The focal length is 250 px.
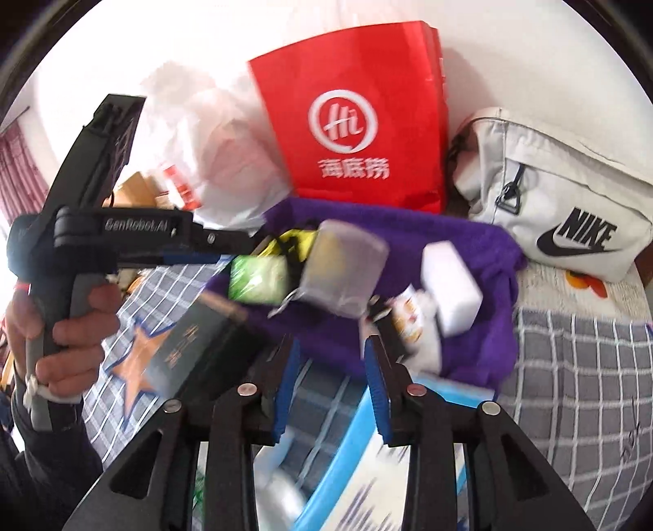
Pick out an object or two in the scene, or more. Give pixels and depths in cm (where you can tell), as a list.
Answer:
- dark green booklet (191, 347): 20.5 cm
- white plastic bag (212, 155): 30.3 cm
- grey mesh pouch (347, 266)
- white Nike bag (563, 204)
- red paper bag (359, 122): 25.1 cm
- purple cloth (469, 233): 27.1 cm

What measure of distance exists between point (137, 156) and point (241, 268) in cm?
82.1

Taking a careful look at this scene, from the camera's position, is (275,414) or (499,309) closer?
(275,414)

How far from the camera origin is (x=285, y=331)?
231 millimetres

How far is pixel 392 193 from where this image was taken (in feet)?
1.014

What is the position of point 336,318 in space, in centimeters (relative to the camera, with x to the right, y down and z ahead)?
(0.4, 4.3, 26.5)

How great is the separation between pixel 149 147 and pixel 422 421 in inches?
18.54

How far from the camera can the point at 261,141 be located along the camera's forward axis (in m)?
0.415

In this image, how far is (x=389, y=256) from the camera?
30.5cm

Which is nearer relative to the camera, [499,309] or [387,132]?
[499,309]

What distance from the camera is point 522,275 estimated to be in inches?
9.66

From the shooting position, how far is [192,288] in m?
0.358

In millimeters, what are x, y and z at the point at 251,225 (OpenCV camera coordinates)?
(-135, -89, 403)

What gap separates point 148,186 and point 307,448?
97.1 cm

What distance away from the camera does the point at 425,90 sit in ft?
0.631

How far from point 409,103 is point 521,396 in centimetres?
31.0

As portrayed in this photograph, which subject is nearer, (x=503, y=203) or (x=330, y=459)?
(x=330, y=459)

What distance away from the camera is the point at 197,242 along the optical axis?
13.8 cm
